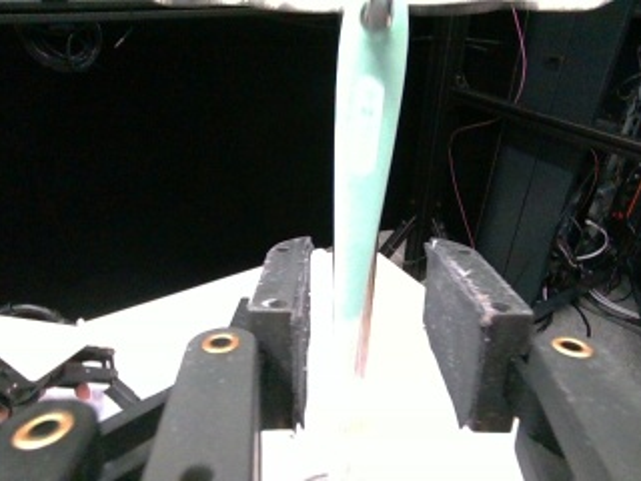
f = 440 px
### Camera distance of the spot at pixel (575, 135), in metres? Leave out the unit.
1.008

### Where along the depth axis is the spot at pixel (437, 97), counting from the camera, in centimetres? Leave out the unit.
120.4

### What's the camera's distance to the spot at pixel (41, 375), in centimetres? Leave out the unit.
33.9

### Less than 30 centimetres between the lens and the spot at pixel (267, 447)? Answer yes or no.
no

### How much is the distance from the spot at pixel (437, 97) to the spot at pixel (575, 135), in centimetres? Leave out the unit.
36.9

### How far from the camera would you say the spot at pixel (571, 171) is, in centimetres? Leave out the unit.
119.1

